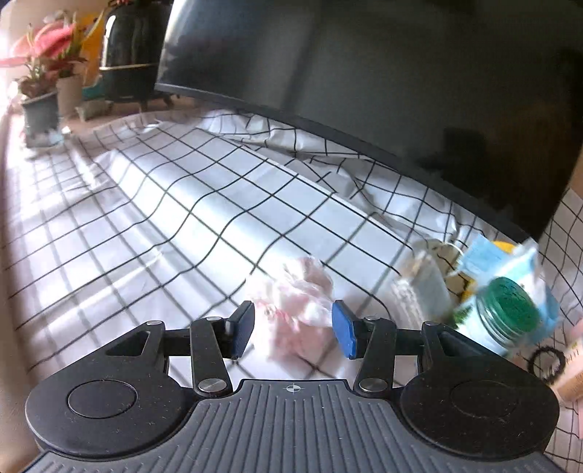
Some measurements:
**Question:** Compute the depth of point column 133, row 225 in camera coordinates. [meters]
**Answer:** 0.260 m.

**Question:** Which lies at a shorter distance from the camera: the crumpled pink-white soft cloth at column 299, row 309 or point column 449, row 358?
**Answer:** Point column 449, row 358.

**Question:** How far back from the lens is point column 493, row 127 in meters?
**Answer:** 0.217 m.

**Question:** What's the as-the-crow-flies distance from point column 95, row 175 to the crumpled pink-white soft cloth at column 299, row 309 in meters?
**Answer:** 0.346 m.

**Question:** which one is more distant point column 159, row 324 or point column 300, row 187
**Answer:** Point column 300, row 187.

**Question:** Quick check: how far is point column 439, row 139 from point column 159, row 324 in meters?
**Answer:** 0.318 m.

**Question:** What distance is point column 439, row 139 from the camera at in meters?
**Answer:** 0.265 m.

